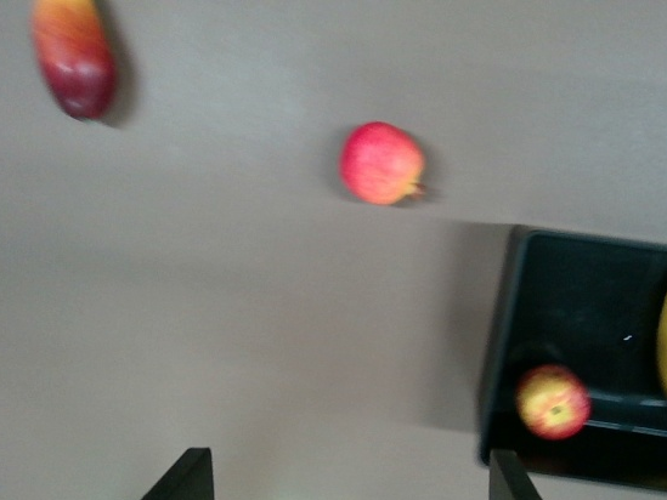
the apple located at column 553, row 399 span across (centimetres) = 7.3
